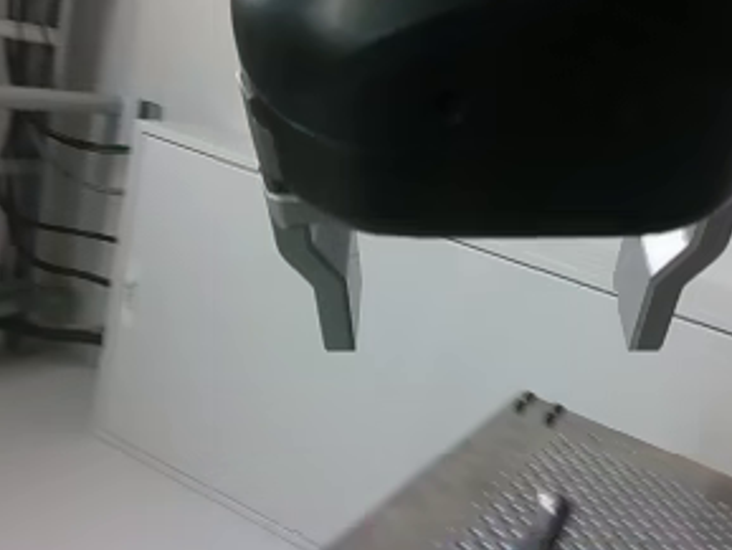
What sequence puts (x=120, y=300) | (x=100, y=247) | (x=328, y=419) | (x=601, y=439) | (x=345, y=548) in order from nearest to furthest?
(x=345, y=548), (x=601, y=439), (x=328, y=419), (x=120, y=300), (x=100, y=247)

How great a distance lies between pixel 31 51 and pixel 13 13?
8.3 cm

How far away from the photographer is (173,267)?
1.576 meters

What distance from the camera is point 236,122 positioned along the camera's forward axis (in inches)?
69.44

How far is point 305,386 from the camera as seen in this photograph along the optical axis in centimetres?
144.9

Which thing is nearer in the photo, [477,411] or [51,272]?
[477,411]

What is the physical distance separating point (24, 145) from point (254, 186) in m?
0.721

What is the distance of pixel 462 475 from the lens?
0.559m

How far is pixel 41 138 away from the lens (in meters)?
1.879

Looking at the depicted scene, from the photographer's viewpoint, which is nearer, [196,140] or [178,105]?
[196,140]

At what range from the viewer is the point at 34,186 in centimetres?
191.3

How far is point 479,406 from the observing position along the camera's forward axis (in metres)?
1.274

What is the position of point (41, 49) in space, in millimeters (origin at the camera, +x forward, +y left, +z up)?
(1795, 713, 498)

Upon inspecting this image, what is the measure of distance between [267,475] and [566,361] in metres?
0.660

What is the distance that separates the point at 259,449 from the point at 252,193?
497 millimetres

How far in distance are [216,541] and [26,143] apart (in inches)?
40.05

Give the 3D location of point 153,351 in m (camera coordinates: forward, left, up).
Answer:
(1.633, 0.437, -0.158)

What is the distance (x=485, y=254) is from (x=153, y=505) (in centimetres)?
84.2

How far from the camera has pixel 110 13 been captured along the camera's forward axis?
1.879 meters

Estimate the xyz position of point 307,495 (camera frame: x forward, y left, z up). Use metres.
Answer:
(1.482, 0.111, -0.423)

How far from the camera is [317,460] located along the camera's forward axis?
145.7cm

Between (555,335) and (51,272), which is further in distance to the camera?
(51,272)

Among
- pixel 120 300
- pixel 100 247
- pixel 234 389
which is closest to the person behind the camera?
pixel 234 389
